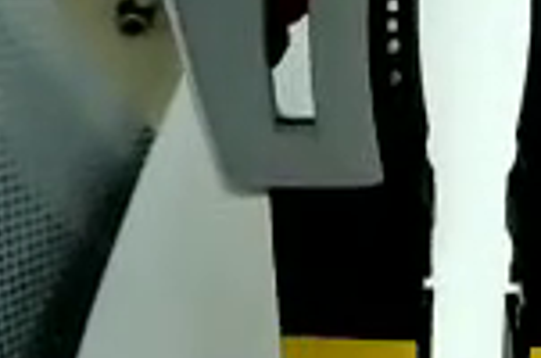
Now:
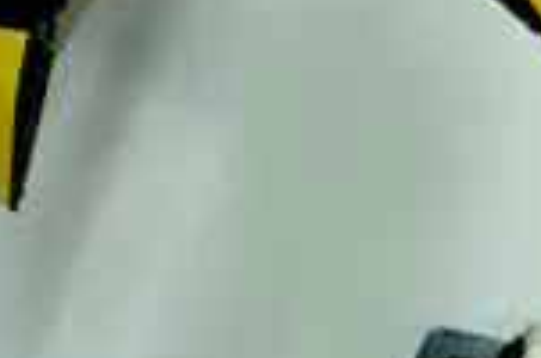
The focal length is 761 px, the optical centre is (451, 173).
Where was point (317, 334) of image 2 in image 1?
out of view
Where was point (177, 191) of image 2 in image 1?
hidden
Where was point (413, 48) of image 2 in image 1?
out of view
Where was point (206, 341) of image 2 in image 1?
out of view
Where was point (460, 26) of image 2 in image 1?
out of view
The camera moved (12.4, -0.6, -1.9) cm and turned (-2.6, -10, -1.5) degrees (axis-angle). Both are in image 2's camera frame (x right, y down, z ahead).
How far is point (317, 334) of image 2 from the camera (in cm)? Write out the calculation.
In image 1: out of view, so can't triangulate
Depth ≈ 24.5 cm
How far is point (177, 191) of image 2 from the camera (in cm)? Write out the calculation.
In image 1: hidden, so can't triangulate
Depth ≈ 26.6 cm
